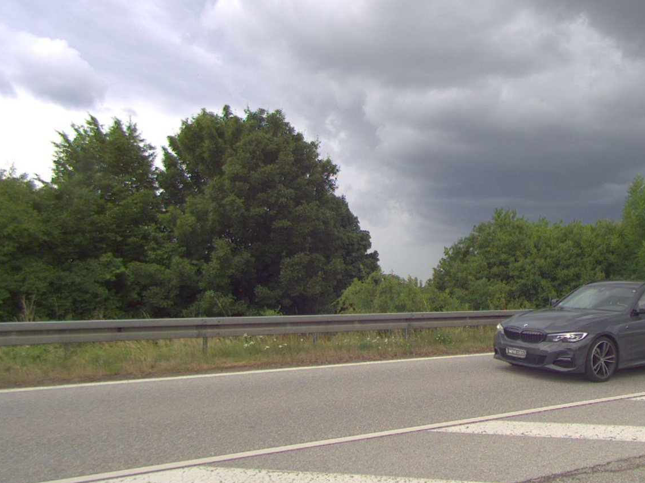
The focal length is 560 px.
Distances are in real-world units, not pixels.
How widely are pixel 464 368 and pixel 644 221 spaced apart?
15.2m

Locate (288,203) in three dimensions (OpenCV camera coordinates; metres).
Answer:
(-1.14, -1.24, 19.67)

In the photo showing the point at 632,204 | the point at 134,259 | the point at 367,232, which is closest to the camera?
the point at 134,259

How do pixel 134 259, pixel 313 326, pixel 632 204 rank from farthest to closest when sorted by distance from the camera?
pixel 632 204 > pixel 134 259 > pixel 313 326

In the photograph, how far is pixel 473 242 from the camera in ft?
73.8

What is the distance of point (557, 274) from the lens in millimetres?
19209

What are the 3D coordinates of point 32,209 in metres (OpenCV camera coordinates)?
(-8.57, -0.89, 17.80)

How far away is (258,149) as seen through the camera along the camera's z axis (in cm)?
1997

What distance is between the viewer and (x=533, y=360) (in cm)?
913

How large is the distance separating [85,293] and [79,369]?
1121cm

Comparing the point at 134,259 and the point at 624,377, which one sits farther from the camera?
the point at 134,259

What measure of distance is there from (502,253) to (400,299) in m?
9.59

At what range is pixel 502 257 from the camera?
21632mm

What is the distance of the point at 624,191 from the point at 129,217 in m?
18.9

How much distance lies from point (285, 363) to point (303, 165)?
13.5m

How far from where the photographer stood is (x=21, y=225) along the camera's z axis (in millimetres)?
18114

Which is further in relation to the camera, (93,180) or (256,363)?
(93,180)

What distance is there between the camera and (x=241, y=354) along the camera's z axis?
9.06 m

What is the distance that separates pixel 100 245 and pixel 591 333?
17.3m

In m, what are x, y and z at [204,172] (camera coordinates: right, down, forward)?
(-4.24, -2.39, 21.15)

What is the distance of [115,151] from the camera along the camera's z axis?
22925 mm

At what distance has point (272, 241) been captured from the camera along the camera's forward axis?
800 inches

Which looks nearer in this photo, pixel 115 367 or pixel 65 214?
pixel 115 367
